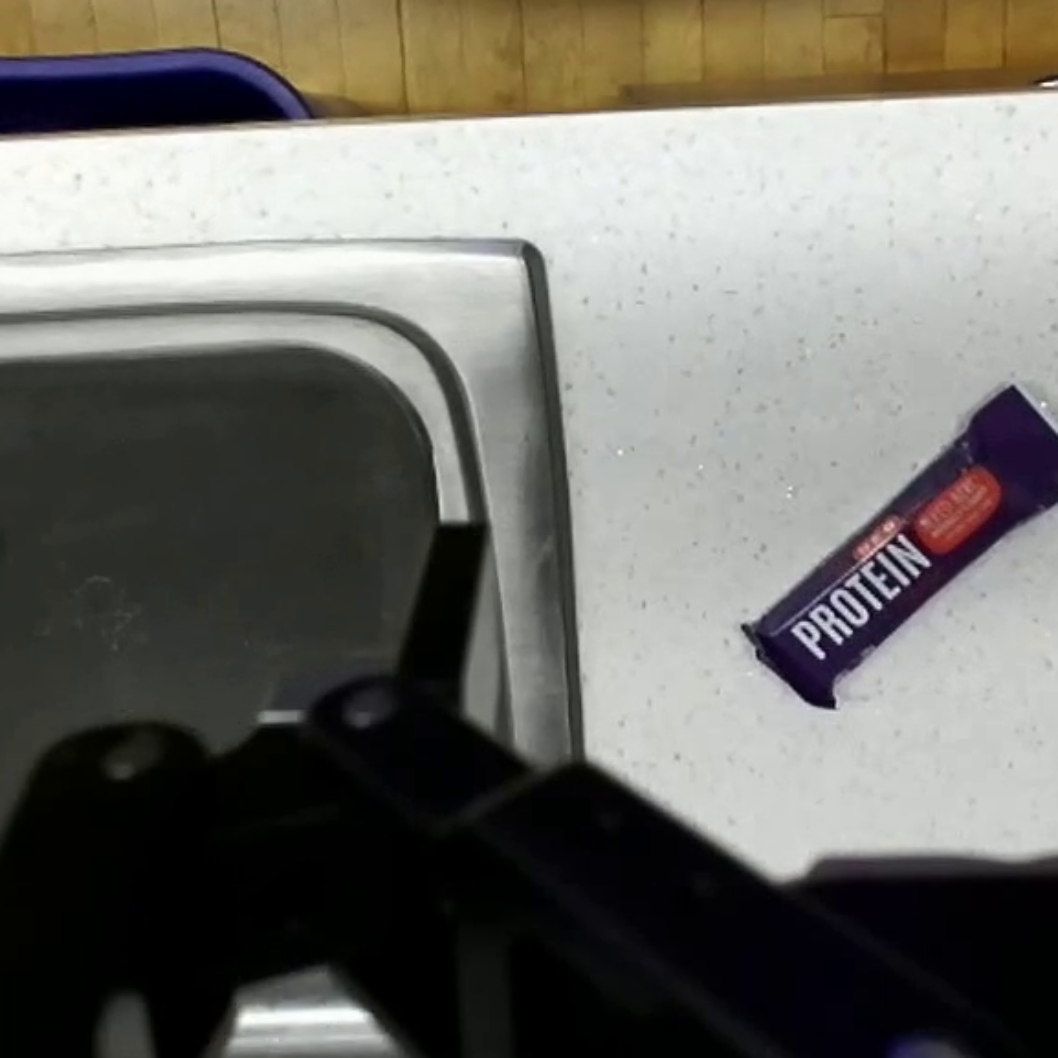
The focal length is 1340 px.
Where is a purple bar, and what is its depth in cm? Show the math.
Location: (1009, 464)
Edge pixels: (777, 672), (1053, 425)
Apparent span = sqrt((1053 - 777)^2 + (672 - 425)^2) = 370 px
Physical span: about 13.9 cm
Depth = focal length * physical span / apparent span = 1340 * 13.9 / 370 = 50.3 cm
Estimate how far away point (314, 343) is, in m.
0.493
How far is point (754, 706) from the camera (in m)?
0.534
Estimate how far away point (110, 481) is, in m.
0.640
